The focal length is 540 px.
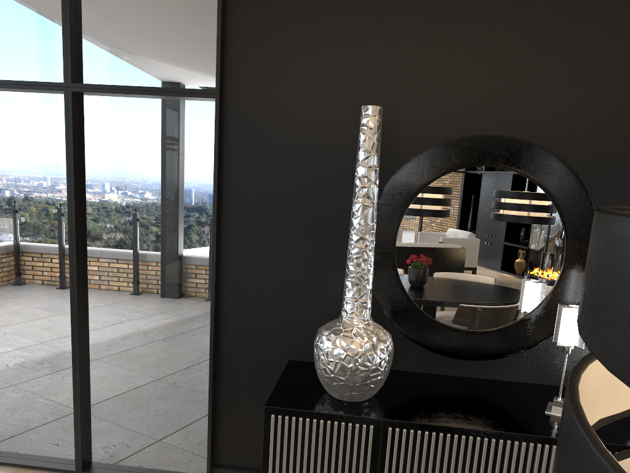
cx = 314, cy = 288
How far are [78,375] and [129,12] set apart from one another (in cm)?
182

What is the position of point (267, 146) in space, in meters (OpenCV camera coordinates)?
(-0.23, -0.68, 2.59)

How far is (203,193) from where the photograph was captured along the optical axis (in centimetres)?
266

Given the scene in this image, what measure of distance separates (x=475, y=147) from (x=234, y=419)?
5.95 ft

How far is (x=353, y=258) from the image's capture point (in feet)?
7.30

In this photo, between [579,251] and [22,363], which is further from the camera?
[22,363]

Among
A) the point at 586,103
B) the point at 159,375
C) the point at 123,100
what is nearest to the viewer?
the point at 586,103

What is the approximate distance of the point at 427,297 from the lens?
8.59ft

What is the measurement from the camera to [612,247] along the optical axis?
0.76 ft

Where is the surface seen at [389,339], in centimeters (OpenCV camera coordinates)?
(31, 21, 227)

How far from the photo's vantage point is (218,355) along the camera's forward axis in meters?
2.83

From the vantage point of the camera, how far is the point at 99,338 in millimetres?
2875

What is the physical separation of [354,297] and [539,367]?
3.50 feet

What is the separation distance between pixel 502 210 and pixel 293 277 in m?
1.04

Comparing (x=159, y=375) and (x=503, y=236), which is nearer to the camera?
(x=503, y=236)

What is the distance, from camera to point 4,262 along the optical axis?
9.35ft

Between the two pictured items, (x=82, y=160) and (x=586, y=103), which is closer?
(x=586, y=103)

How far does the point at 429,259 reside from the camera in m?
2.58

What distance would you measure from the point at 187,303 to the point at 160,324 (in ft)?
0.62

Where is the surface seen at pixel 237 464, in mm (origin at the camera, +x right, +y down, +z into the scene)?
(-420, 946, 2930)

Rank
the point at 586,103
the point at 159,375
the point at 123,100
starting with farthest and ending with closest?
the point at 159,375
the point at 123,100
the point at 586,103

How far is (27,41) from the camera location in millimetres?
2617

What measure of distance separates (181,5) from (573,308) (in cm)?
220
